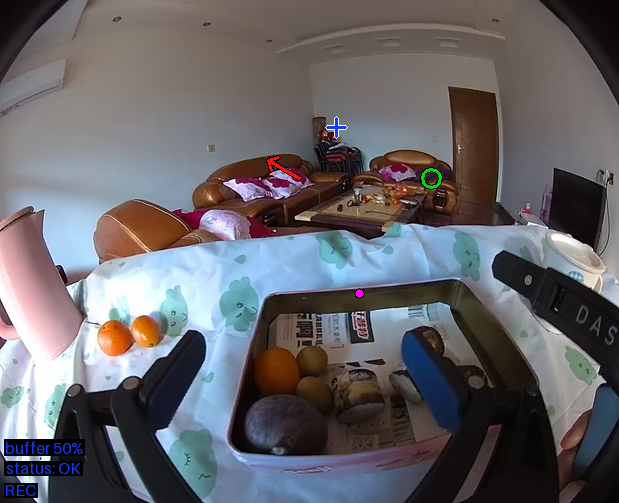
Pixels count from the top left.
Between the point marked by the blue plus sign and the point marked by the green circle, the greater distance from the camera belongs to the point marked by the blue plus sign.
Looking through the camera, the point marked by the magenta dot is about 0.2 m away.
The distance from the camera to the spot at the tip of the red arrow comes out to 3.0 m.
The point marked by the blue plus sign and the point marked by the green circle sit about 2.1 m from each other.
